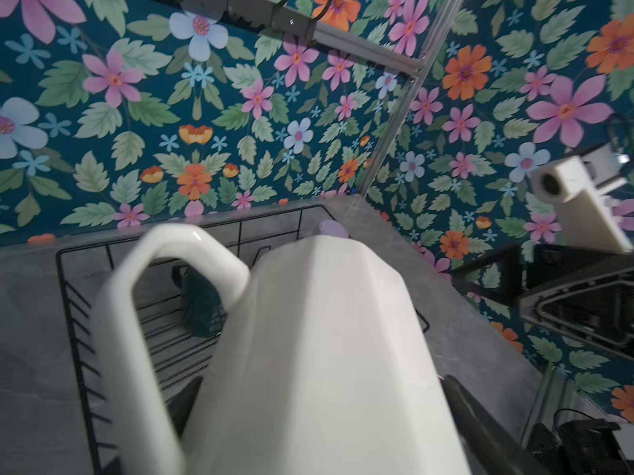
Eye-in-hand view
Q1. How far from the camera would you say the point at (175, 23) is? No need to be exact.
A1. 41 centimetres

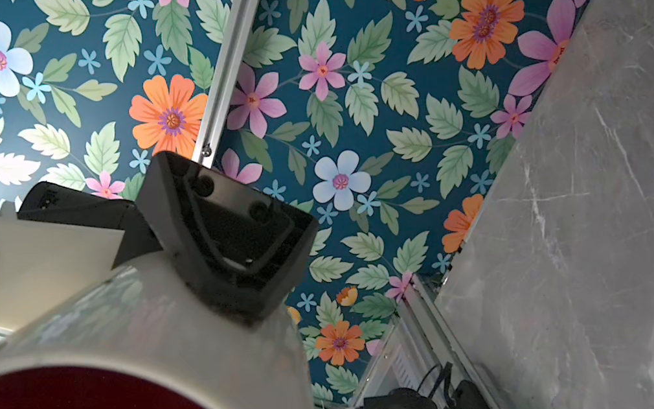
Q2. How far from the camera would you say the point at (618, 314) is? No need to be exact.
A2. 41 centimetres

